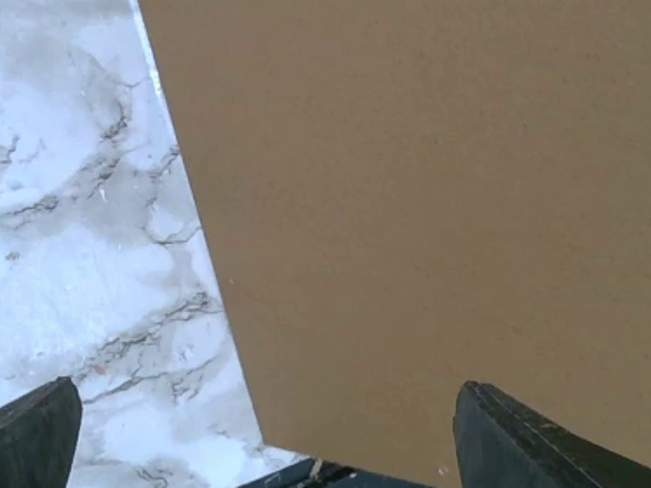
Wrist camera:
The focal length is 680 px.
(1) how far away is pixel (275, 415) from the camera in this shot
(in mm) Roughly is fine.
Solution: 382
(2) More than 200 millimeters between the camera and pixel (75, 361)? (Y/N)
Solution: Y
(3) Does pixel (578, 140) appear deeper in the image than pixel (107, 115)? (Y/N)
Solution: N
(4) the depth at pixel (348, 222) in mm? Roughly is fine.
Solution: 302
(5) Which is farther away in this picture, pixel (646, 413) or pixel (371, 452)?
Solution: pixel (371, 452)
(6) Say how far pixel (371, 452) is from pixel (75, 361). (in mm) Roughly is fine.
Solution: 155
